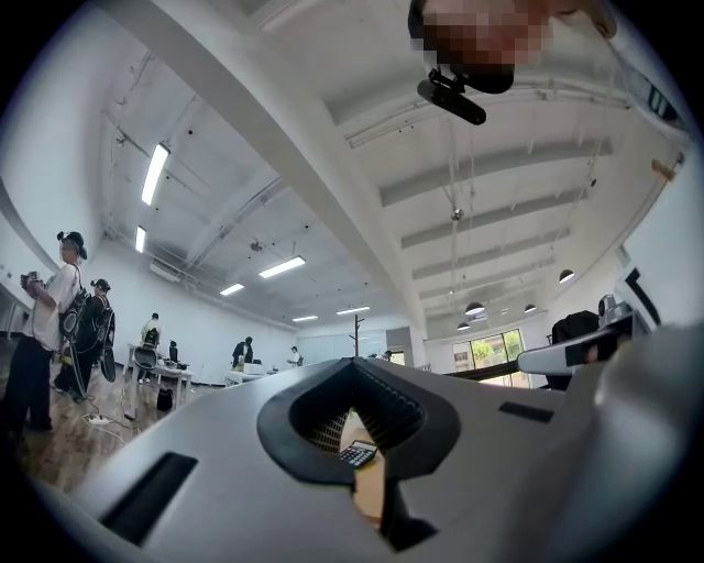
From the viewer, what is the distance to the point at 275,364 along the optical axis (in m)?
6.475

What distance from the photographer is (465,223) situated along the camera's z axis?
3.321 metres

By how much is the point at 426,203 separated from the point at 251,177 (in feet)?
10.536

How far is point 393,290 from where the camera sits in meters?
2.531

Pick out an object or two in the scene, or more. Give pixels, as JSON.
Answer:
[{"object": "calculator", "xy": [359, 453]}]

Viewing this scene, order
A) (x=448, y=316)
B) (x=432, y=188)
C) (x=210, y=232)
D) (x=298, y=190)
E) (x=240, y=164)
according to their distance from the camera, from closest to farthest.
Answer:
1. (x=298, y=190)
2. (x=240, y=164)
3. (x=432, y=188)
4. (x=210, y=232)
5. (x=448, y=316)

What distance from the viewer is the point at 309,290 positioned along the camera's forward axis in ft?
20.090

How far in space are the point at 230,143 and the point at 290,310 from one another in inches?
261.16

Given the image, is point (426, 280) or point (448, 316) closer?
point (426, 280)

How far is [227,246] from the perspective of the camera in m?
3.745

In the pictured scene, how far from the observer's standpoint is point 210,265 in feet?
14.230

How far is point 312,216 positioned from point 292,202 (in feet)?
1.624

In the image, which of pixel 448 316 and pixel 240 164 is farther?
pixel 448 316

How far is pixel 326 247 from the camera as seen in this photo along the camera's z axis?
409.4 cm

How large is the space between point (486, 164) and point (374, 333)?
20.110 ft

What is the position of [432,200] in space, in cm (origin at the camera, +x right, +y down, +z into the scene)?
(162.7, -156.8, 293.3)

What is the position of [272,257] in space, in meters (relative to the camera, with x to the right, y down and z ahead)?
(-2.173, -0.593, 4.316)

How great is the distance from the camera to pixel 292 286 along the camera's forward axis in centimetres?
581.6
